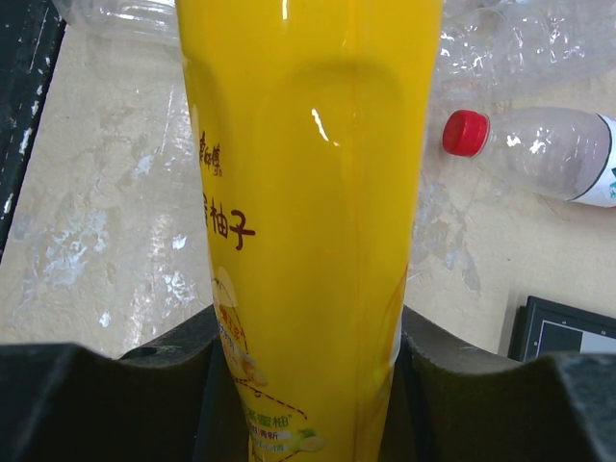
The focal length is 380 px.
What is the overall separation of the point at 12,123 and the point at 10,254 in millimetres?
87

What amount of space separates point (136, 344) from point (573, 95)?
1.321 ft

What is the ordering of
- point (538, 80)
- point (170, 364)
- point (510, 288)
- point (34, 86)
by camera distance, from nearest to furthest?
point (170, 364) < point (34, 86) < point (538, 80) < point (510, 288)

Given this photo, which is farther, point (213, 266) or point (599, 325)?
point (599, 325)

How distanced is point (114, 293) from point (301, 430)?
0.717 feet

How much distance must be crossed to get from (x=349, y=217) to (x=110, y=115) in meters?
0.262

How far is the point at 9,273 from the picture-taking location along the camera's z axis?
24.4 centimetres

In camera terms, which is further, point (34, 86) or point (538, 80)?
point (538, 80)

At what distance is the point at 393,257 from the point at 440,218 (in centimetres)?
24.2

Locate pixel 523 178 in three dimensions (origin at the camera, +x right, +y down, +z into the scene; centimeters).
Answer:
(15.2, -4.3, 27.5)

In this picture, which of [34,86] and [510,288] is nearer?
[34,86]

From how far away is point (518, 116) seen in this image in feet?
0.885

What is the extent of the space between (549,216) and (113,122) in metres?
0.345

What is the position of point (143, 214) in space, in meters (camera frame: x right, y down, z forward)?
(-0.119, -0.016, 0.261)

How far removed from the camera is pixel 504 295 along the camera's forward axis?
0.300m

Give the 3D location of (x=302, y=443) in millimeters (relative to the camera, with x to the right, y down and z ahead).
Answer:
(-3, 45, 82)

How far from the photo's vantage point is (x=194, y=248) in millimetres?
264

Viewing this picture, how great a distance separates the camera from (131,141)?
26.3 cm

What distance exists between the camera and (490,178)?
0.306 metres

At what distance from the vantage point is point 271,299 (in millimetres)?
67

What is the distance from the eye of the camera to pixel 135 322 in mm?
254

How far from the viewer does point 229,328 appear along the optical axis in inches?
2.98

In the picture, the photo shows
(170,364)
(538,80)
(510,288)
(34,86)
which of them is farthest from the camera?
(510,288)
